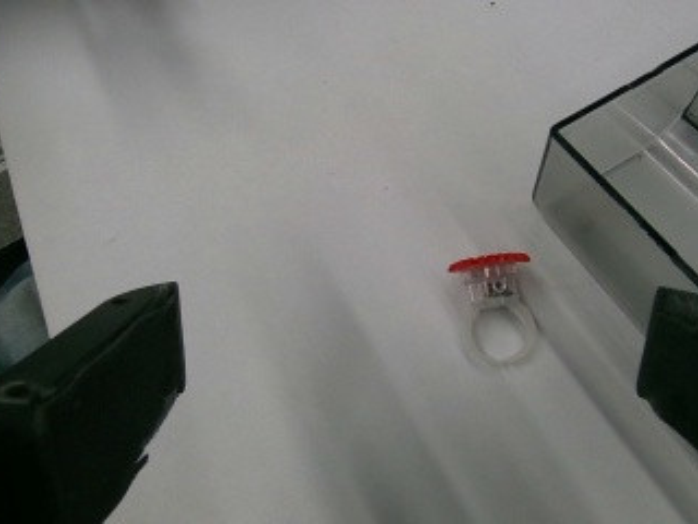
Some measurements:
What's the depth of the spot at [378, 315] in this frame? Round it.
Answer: Approx. 0.15 meters.
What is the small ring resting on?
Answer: a white surface
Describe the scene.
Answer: A small clear plastic ring with a red top lies on a white surface, close to a transparent container at the right. Two dark gripper fingers reach in from the left and right edges of the view.
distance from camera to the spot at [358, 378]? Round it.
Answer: Approx. 0.15 meters.
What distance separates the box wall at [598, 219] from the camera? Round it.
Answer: Approx. 0.12 meters.
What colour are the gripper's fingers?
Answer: The gripper's fingers are black.
